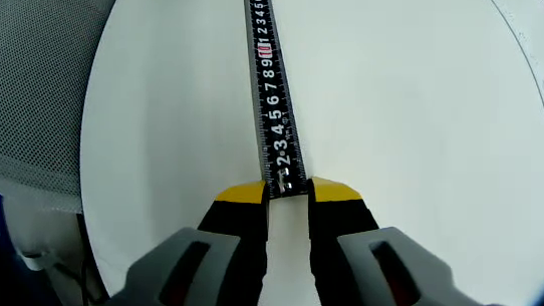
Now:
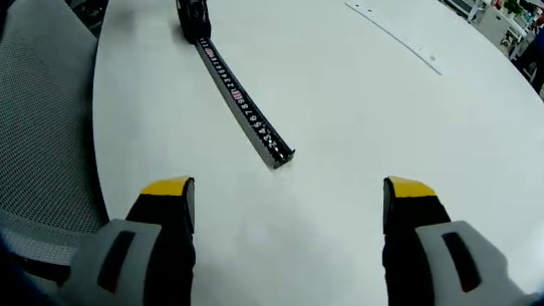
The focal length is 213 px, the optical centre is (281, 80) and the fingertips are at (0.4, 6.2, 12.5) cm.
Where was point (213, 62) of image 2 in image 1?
out of view
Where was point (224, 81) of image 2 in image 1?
[255, 22]
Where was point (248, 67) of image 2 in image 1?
[306, 7]
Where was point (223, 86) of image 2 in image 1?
[250, 30]
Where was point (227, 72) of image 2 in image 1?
[266, 9]
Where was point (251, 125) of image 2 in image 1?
[262, 101]
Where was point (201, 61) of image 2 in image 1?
out of view
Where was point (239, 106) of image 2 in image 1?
[259, 71]
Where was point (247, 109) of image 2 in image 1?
[270, 80]
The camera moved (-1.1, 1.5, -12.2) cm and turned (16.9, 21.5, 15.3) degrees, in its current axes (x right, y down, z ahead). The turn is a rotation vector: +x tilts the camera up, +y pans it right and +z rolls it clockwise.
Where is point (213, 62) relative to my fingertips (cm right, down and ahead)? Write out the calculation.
Match in image 1: out of view, so can't triangulate
Depth ≈ 29.9 cm
Right of the camera ≈ -10.0 cm
Down from the camera ≈ -2.6 cm
Offset = (right, down, depth) − fingertips = (-10.0, -2.6, 29.9) − (0.4, 6.2, 12.5) = (-10.4, -8.8, 17.4) cm
Between the fingers? no
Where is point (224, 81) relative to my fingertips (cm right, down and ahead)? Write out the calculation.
Match in image 1: (255, 22)
Lens distortion: small
Without the rotation = (255, 22) rotated by (-16.9, -21.5, -15.3) degrees = (160, 104)
Disparity in x = 160 − 224 = -64 px
Pixels from centre = 160 − 281 = -121 px
Depth = (focal length × move right − pixels from centre × move ahead) / disparity = (213 × (-1.1) − (-121) × (-12.2)) / (-64) = (-234.3 − 1476.2) / (-64) = -1710.5 / (-64) = 26.7 cm
Right of the camera ≈ -7.4 cm
Down from the camera ≈ 0.2 cm
Offset = (right, down, depth) − fingertips = (-7.4, 0.2, 26.7) − (0.4, 6.2, 12.5) = (-7.8, -6.0, 14.2) cm
Between the fingers? no
